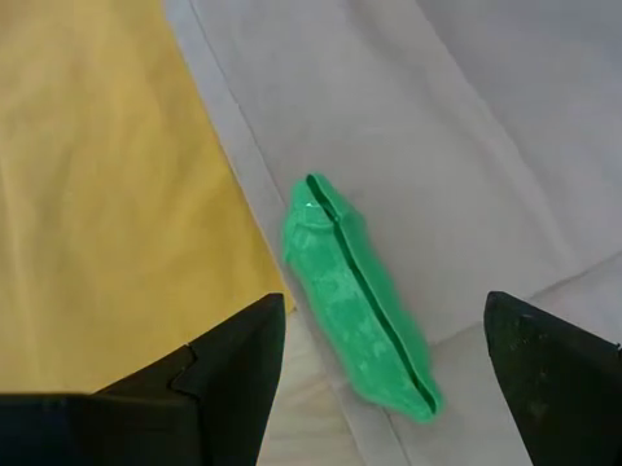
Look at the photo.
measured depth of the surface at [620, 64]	187 mm
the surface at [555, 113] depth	184 mm
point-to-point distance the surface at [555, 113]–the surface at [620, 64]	42 mm
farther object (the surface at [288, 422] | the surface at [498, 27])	the surface at [498, 27]
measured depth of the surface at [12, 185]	200 mm
